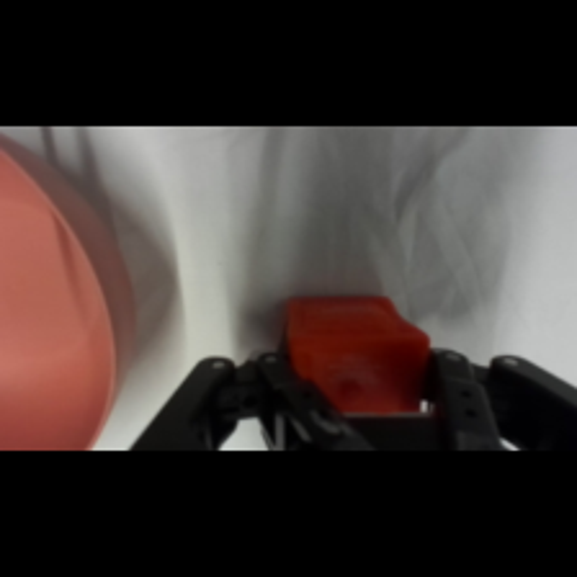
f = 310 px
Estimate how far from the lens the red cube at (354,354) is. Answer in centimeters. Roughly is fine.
approx. 11 centimeters

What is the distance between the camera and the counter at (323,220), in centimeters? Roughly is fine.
approx. 15 centimeters

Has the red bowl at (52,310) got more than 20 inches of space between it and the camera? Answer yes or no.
no

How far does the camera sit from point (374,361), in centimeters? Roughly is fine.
approx. 12 centimeters

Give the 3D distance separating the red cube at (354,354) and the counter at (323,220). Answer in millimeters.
approx. 71 millimeters

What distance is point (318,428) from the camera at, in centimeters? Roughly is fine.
approx. 8 centimeters

